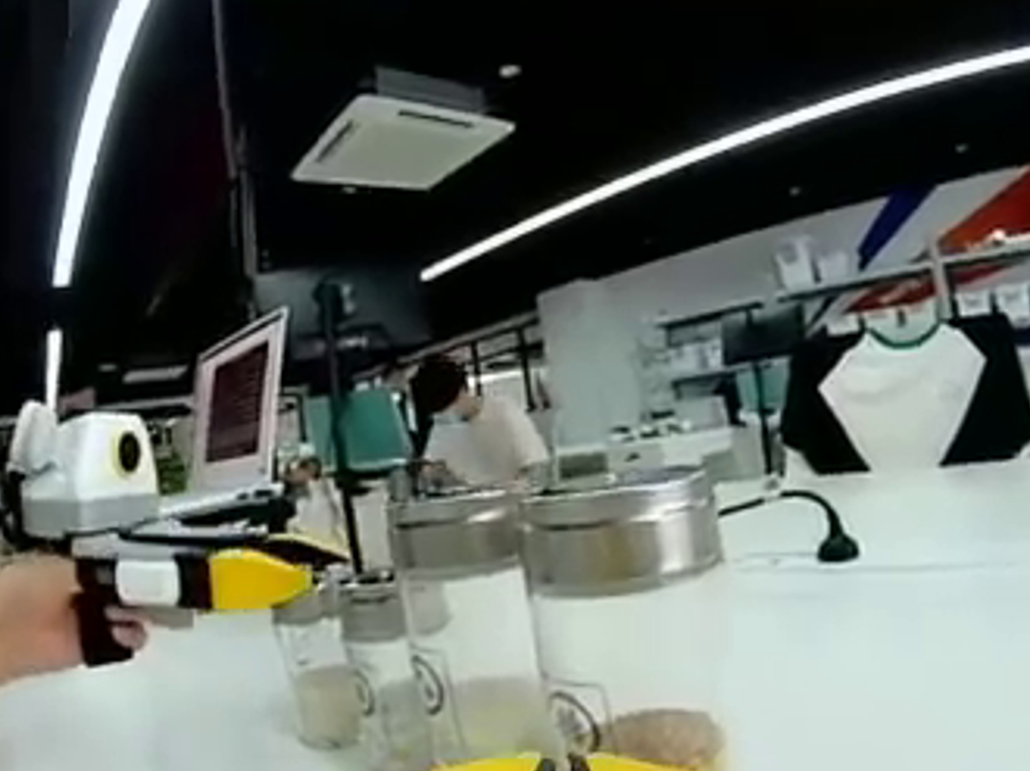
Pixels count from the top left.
Sorting items by how far they are from the camera, farthest first, does the silver lid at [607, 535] come after the shorter bottle at [369, 600]?
A) no
B) yes
B
In this photo, which edge of the silver lid faces toward the shorter bottle at [369, 600]: left or right?
A) left
B) right
A
Suppose a cable pulls the silver lid and the shorter bottle at [369, 600] toward the lens at the same speed. Does the silver lid arrive first?
A) yes
B) no
A
If a scanner bar swept this photo starting at its right side, which would it pass over later, the silver lid or the shorter bottle at [369, 600]?
A) the silver lid
B) the shorter bottle
B
